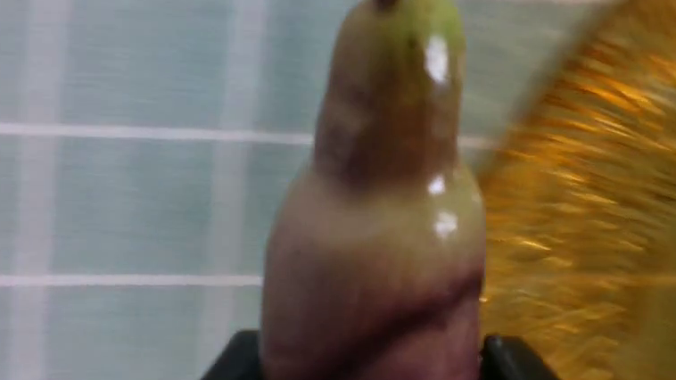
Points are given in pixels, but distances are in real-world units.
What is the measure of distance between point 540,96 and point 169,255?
106 millimetres

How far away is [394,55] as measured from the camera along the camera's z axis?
3.39 inches

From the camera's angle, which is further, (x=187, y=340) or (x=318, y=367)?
(x=187, y=340)

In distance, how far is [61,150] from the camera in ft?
0.680

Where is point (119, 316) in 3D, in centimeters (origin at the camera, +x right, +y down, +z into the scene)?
(-5.8, 3.4, 21.6)

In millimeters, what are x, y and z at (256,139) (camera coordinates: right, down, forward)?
(-21, -13, 210)

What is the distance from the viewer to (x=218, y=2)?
20.3 cm

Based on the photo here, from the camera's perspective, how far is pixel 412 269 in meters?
0.089

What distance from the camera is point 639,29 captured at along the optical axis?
20.8cm

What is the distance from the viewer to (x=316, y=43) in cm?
20.6

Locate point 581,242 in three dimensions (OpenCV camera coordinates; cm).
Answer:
(6.6, 1.4, 21.7)

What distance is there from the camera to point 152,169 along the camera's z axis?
0.688 ft

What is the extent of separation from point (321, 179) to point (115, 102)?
0.415 feet

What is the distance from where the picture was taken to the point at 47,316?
21.4cm

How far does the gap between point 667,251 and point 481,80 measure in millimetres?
71

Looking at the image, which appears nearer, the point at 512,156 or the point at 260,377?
the point at 260,377

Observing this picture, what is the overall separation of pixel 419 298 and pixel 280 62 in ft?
0.417

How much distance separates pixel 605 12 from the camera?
208mm

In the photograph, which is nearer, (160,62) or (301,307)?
(301,307)
